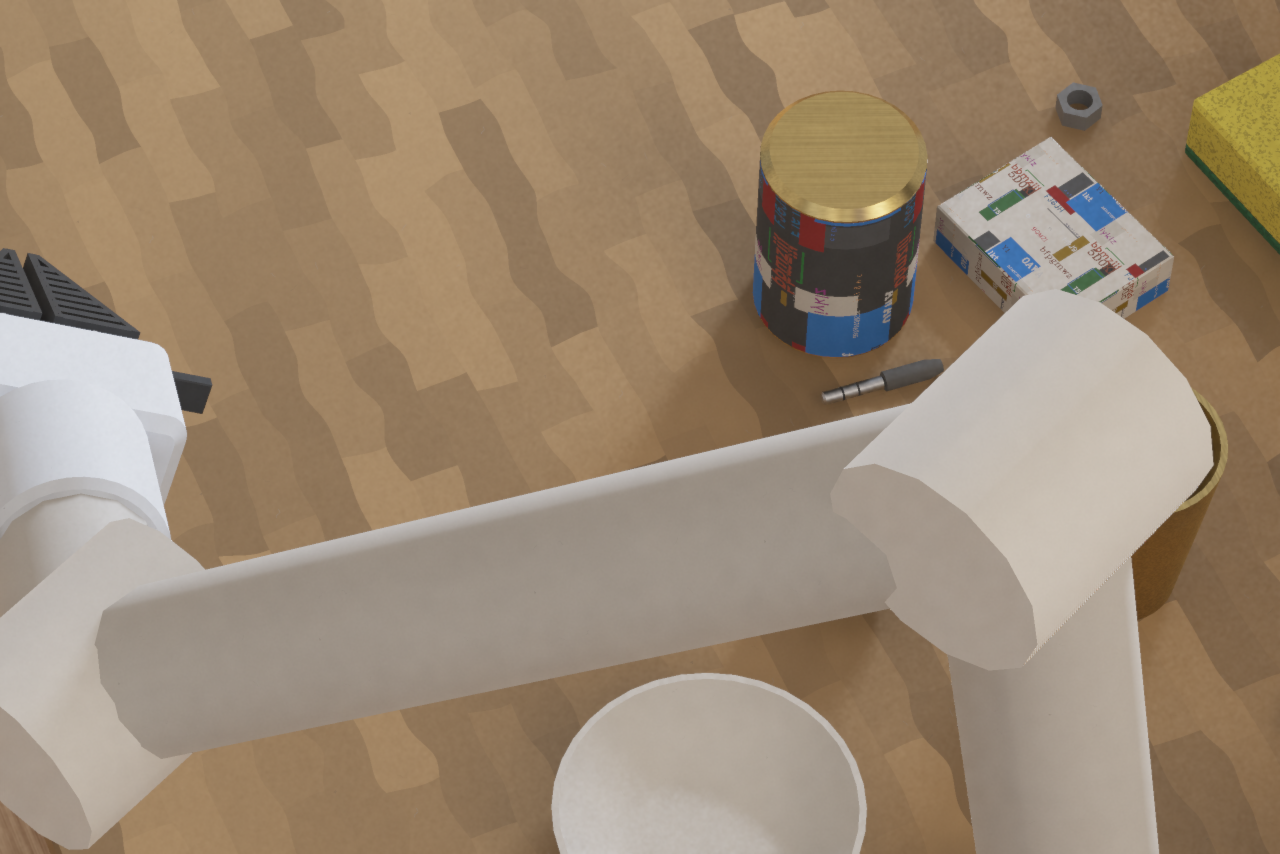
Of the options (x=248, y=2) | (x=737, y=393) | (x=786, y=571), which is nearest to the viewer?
(x=786, y=571)

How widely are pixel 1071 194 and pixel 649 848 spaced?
0.386m

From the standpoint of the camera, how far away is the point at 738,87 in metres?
2.104

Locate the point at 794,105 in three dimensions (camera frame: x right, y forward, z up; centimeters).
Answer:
(6.9, 195.7, 14.3)

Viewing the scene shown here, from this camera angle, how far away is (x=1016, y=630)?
1.208m

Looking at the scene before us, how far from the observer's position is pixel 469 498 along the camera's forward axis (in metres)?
1.967

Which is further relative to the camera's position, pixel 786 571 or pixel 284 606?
pixel 284 606

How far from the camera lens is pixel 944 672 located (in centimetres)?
191.8

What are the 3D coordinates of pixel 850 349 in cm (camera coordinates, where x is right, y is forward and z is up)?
(9.6, 200.4, 3.5)

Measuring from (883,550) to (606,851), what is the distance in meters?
0.645

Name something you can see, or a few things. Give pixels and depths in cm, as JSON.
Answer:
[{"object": "box", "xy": [1051, 235], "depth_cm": 202.0}, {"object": "can", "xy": [838, 223], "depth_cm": 192.6}]

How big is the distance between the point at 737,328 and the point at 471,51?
206 millimetres

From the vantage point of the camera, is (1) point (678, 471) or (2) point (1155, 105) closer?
(1) point (678, 471)

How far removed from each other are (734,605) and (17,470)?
319 millimetres

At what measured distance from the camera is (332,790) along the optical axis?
1.881m

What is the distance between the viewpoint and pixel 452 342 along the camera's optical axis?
6.615 feet

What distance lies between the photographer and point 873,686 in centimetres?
191.3

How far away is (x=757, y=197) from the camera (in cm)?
206.6
